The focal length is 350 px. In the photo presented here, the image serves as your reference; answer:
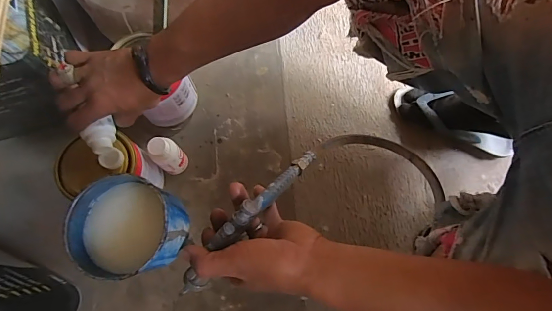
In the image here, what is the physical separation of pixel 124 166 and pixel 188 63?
183mm

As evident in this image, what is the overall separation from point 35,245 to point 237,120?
395 mm

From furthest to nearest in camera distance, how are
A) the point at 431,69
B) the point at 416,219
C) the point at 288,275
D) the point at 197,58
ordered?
the point at 416,219 > the point at 431,69 > the point at 197,58 > the point at 288,275

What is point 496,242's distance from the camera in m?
0.329

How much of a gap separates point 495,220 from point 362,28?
0.875 feet

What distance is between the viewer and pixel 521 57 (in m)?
0.374

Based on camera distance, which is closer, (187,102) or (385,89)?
(187,102)

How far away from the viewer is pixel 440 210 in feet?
1.321

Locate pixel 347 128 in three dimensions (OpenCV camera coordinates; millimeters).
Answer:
(136, -51, 655)

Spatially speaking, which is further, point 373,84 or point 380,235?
point 373,84

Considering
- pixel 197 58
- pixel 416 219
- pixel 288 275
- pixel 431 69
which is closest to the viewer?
pixel 288 275

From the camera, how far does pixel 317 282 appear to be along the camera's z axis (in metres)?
0.279

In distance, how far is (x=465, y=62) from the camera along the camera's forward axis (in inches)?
15.67

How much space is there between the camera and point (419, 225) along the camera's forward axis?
25.27 inches

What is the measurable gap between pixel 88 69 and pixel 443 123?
0.602m

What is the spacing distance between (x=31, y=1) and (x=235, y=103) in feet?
1.092

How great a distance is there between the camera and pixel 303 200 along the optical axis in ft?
1.970

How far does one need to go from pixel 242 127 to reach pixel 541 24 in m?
0.438

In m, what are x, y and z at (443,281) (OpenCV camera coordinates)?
(0.128, 0.096, 0.262)

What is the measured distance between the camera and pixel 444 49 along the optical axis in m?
0.396

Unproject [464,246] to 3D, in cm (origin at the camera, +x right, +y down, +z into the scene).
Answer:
(18.8, 9.1, 34.4)

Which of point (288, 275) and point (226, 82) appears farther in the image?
point (226, 82)

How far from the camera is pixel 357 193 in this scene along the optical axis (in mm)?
625
